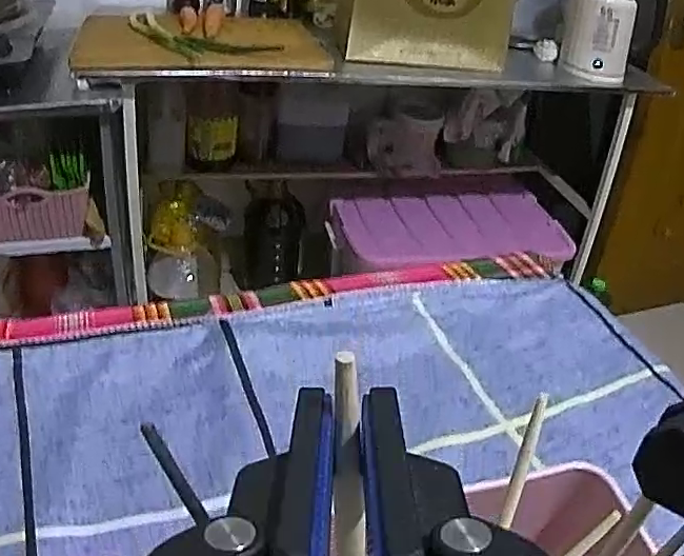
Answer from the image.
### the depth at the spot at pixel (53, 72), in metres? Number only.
1.003

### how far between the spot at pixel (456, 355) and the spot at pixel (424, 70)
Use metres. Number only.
0.734

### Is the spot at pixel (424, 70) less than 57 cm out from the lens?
no

